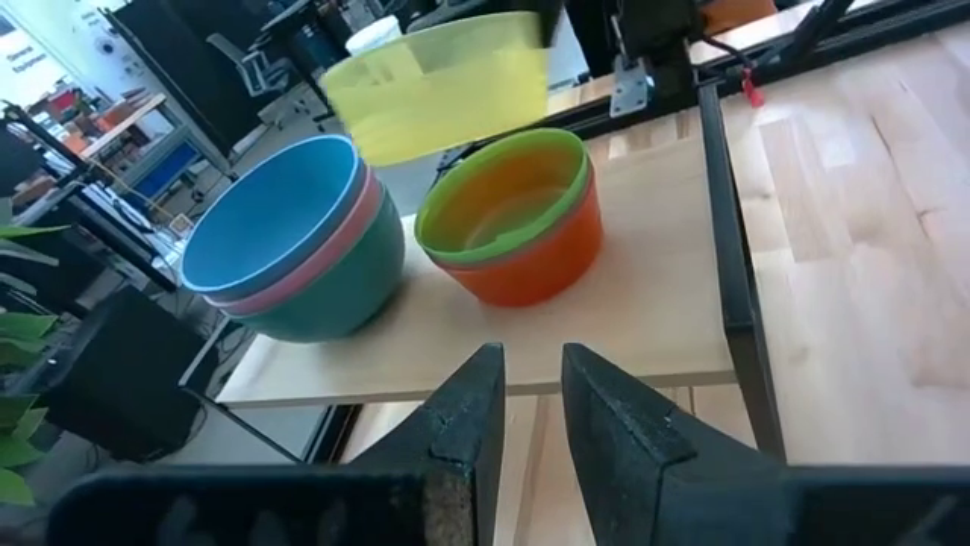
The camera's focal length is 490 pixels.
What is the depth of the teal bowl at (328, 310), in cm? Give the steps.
Physical size ≈ 11.5 cm
Edges: (273, 337), (402, 233)
Apparent size = √((402 - 273)² + (337 - 233)²) = 166 px
Depth = focal length × physical size / apparent size = 490 × 11.5 / 166 = 33.9 cm
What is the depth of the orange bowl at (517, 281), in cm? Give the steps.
Physical size ≈ 9.0 cm
Edges: (472, 292), (599, 215)
Apparent size = √((599 - 472)² + (292 - 215)²) = 149 px
Depth = focal length × physical size / apparent size = 490 × 9.0 / 149 = 29.6 cm
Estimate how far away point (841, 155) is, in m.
0.467
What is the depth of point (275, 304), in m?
0.311
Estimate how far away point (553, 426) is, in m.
0.411
